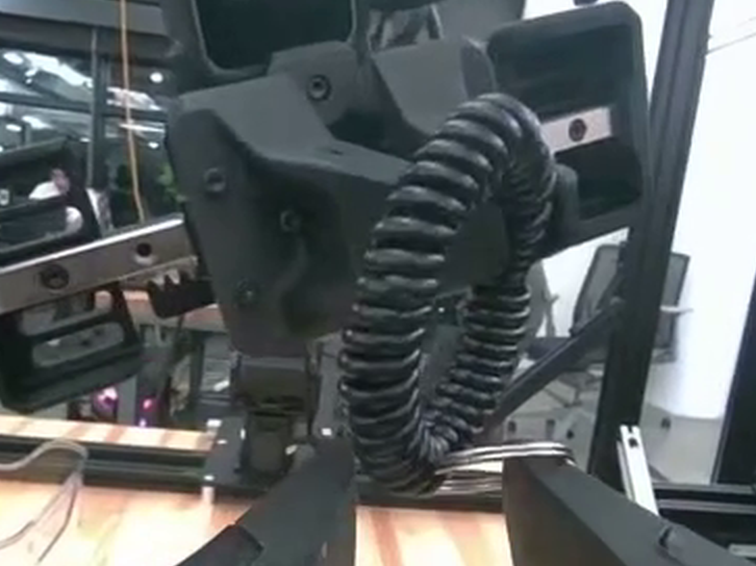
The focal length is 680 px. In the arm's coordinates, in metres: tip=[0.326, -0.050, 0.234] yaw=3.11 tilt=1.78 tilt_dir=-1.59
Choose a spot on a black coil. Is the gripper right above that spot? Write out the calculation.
Black coil: pixel (486, 161)
Going straight down, the gripper lands at: (435, 473)
Gap right in the picture ~ 0.003 m
Gap up in the picture ~ 0.002 m
Picture right, in the arm's axes = (cos(yaw), sin(yaw)) = (cos(3.11), sin(3.11)) = (-1.000, 0.032)
Picture up, in the arm's axes = (-sin(yaw), cos(yaw)) = (-0.032, -1.000)
Move = gap right * picture right + gap up * picture up = 0.003 * (-1.000, 0.032) + 0.002 * (-0.032, -1.000) = (-0.003, -0.002) m
New position = tip + move = (0.326, -0.050) + (-0.003, -0.002) = (0.323, -0.052) m
Distance to move = sqrt((-0.003)**2 + (-0.002)**2) = 0.004 m
Lined up (within 0.02 m)? 0.004 < 0.02, so yes
